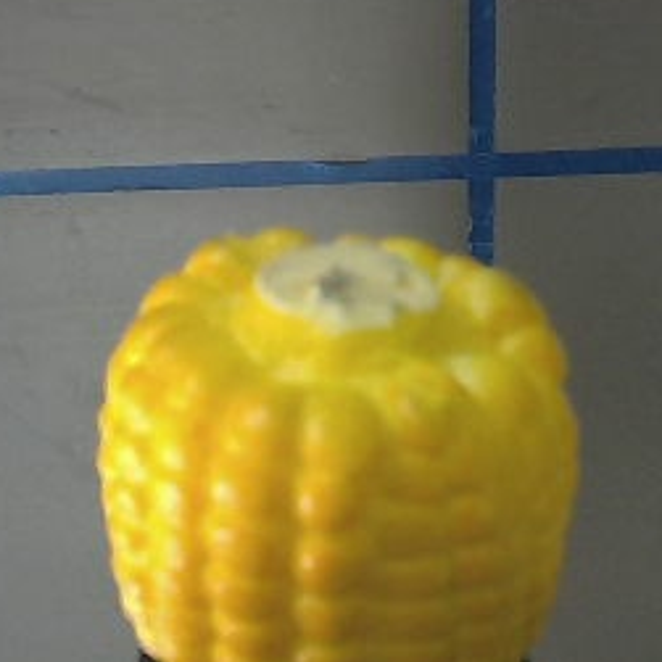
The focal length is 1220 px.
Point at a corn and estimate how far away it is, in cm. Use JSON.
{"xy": [338, 457], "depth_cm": 10.7}
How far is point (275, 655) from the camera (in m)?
0.116
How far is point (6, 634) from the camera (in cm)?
53.6
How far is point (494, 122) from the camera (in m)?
0.456
